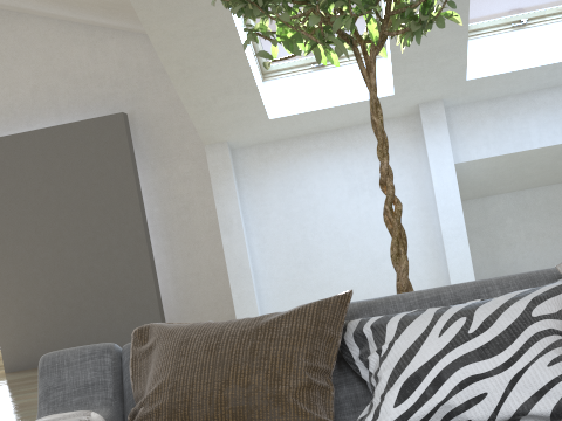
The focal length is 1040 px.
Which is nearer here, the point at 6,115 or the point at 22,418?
the point at 22,418

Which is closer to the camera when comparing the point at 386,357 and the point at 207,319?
the point at 386,357

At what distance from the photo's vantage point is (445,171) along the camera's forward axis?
881cm

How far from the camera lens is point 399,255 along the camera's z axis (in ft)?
9.55

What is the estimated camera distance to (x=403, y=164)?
900 centimetres

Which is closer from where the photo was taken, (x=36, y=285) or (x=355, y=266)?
(x=355, y=266)

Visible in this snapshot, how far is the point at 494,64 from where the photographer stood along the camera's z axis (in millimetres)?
8554

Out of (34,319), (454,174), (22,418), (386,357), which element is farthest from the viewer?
(34,319)

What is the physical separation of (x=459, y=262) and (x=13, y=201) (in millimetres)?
4225

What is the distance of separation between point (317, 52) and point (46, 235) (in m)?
7.23

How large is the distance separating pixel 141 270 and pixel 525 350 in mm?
7807

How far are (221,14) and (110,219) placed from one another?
3.18 meters

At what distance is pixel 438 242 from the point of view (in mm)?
8973

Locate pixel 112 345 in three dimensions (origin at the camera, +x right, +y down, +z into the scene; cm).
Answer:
(-42, 34, 257)

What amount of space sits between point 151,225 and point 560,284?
26.0 feet

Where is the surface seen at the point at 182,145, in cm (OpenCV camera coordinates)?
(-96, -62, 1003)

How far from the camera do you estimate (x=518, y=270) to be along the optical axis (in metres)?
9.75

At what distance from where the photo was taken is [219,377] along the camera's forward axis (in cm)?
226

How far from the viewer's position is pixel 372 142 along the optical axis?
902cm

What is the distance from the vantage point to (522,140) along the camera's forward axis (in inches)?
351

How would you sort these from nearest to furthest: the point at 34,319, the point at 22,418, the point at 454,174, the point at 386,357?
the point at 386,357 → the point at 22,418 → the point at 454,174 → the point at 34,319

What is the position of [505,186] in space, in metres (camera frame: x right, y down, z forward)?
(2.04, -0.21, 9.60)

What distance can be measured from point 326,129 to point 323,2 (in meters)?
6.38
